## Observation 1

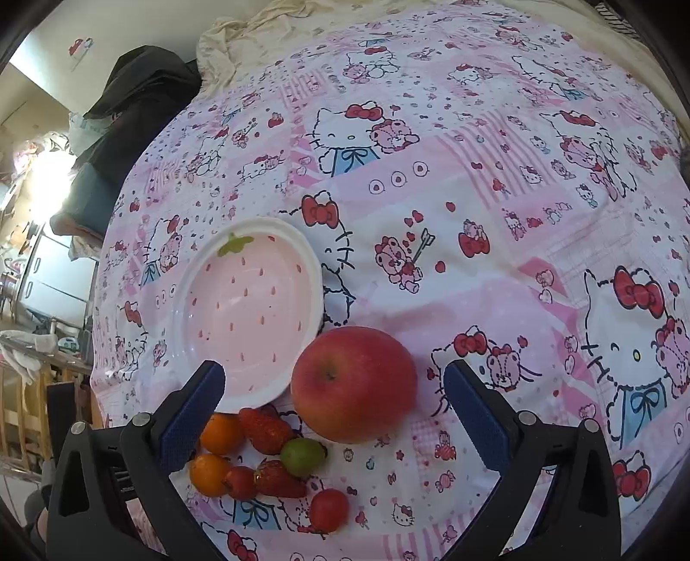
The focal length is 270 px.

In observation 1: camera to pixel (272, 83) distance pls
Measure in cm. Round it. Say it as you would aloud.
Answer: Forty-three centimetres
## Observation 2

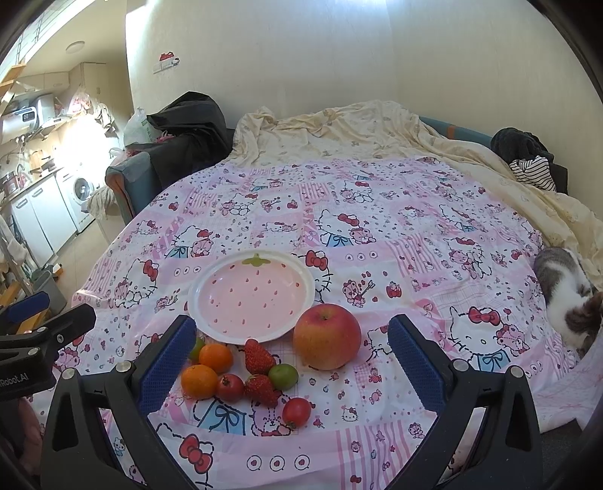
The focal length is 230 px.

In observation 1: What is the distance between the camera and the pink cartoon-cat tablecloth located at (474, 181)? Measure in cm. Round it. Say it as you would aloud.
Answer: Nineteen centimetres
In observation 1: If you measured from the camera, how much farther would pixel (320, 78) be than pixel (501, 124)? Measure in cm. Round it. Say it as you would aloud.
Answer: Sixteen centimetres
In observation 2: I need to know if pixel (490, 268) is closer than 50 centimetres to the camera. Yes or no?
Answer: Yes
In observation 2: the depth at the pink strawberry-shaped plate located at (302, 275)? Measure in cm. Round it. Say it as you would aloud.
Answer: Thirty-seven centimetres
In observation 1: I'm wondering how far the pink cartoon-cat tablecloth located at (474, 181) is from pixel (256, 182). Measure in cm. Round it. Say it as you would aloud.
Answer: Twenty-five centimetres
